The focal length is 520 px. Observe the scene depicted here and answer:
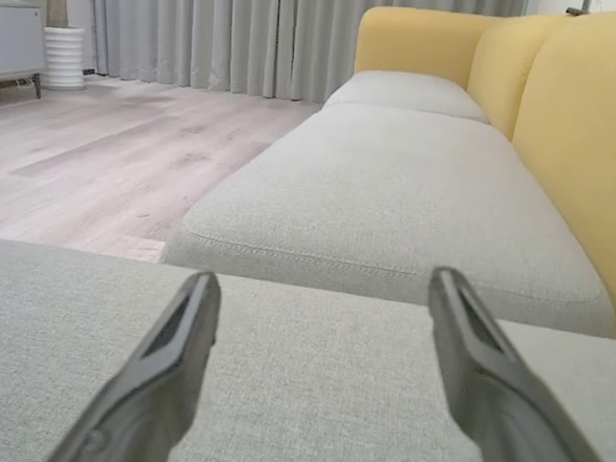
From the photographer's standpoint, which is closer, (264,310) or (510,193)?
(264,310)

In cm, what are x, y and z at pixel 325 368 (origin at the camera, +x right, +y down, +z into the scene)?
(1.1, 8.8, 33.0)

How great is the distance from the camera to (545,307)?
56.4 centimetres

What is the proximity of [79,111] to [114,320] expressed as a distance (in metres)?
2.641

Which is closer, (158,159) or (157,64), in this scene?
(158,159)

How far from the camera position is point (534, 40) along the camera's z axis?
59.15 inches

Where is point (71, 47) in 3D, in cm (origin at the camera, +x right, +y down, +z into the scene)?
(-140.9, -109.2, 311.7)

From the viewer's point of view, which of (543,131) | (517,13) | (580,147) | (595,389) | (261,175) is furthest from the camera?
(517,13)

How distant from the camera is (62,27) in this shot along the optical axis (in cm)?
311.8

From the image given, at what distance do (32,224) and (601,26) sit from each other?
56.86 inches

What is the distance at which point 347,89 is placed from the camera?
1.974 metres

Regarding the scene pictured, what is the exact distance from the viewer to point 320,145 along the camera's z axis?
97.3 cm

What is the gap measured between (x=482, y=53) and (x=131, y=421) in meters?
2.526

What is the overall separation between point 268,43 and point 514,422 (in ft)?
12.498

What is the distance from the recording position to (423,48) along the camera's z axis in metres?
2.659

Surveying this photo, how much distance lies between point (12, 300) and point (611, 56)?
0.971 meters

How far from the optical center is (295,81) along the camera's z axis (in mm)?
3682

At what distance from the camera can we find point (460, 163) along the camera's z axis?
960 millimetres

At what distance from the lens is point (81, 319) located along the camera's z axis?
35.5 cm

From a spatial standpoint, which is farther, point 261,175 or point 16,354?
point 261,175

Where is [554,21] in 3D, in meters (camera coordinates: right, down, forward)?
(0.724, -0.615, 1.511)

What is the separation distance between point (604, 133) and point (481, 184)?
21.1cm

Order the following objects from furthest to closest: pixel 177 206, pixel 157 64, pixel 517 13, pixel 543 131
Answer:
pixel 157 64
pixel 517 13
pixel 177 206
pixel 543 131
